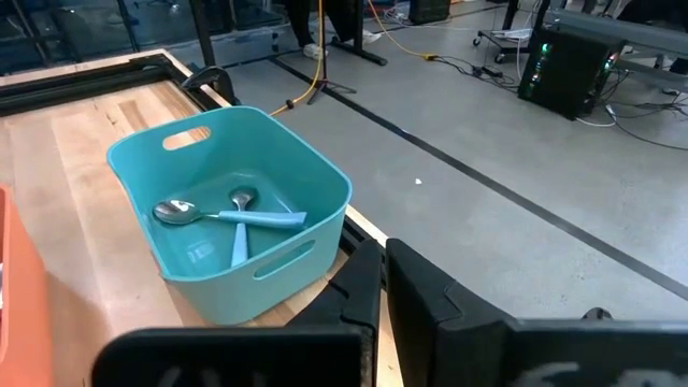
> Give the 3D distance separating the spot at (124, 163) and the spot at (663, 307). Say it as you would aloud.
One hundred sixty-six centimetres.
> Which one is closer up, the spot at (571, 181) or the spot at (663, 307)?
The spot at (663, 307).
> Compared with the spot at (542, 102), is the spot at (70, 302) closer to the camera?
Yes.
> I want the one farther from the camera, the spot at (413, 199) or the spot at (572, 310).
The spot at (413, 199).
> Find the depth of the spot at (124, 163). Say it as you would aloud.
Thirty-one centimetres.
